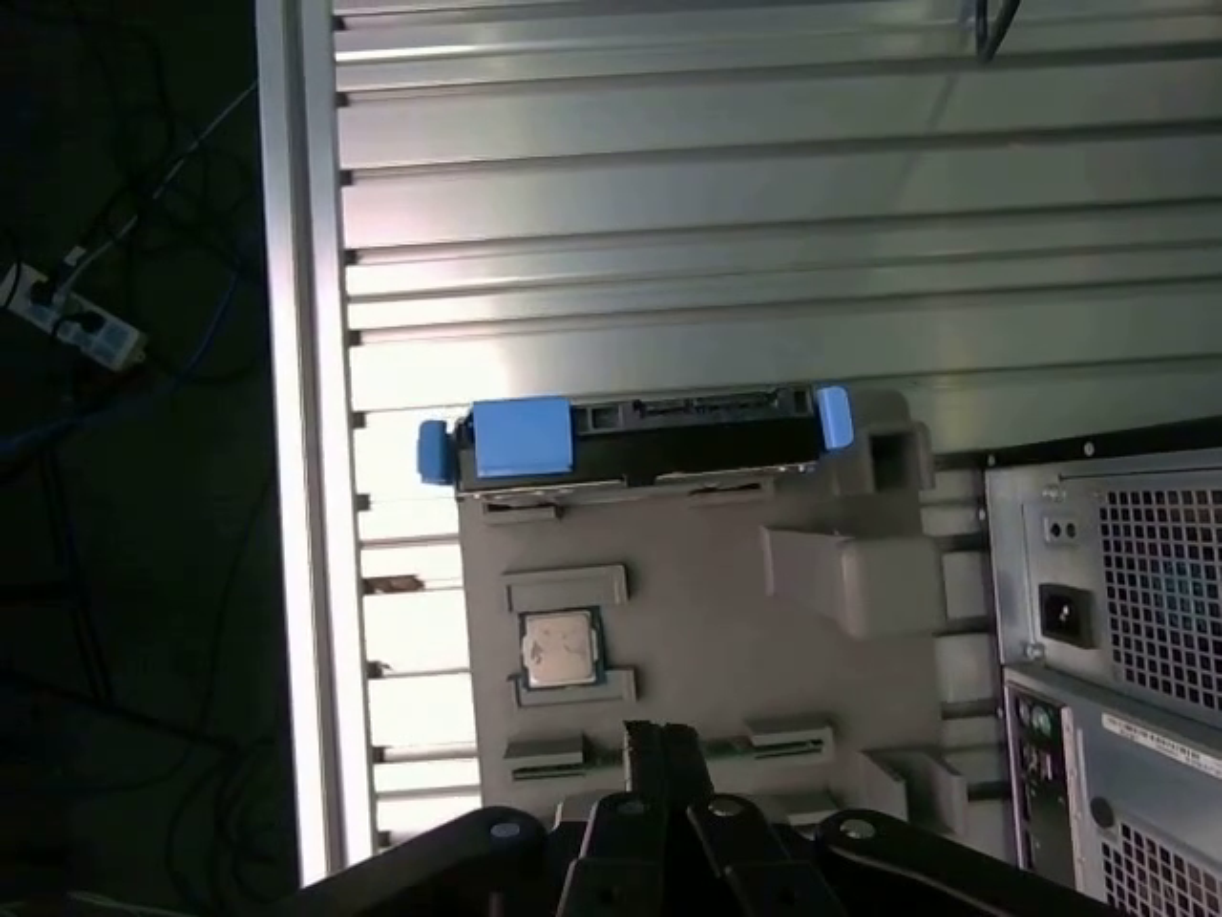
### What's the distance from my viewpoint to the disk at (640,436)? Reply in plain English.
The camera is separated from the disk at (640,436) by 8.2 inches.

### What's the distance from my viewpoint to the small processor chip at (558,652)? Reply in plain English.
The camera is separated from the small processor chip at (558,652) by 13.5 inches.

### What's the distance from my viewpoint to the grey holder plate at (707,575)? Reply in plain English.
The camera is separated from the grey holder plate at (707,575) by 13.9 inches.

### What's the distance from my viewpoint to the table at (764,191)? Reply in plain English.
The camera is separated from the table at (764,191) by 14.6 inches.

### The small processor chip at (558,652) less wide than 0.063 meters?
Yes

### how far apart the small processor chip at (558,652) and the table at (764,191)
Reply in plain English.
The estimated distance from the table at (764,191) to the small processor chip at (558,652) is 9.5 inches.

